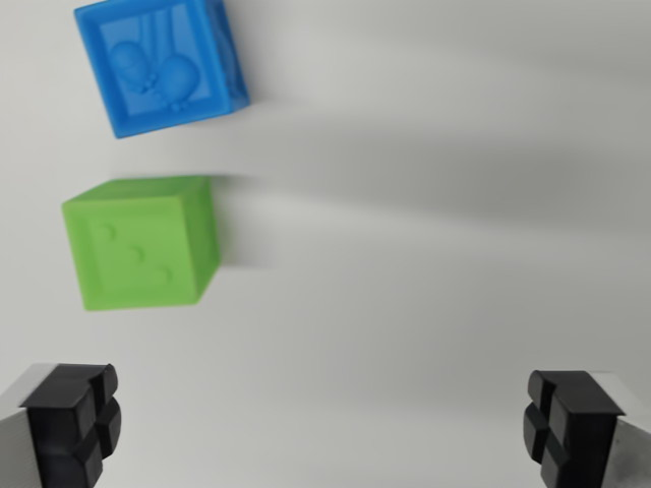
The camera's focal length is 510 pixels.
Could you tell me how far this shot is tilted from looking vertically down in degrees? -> 17
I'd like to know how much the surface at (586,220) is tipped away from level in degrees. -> 0
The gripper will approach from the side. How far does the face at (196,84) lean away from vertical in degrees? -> 87
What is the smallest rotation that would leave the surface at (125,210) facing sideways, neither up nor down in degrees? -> 86
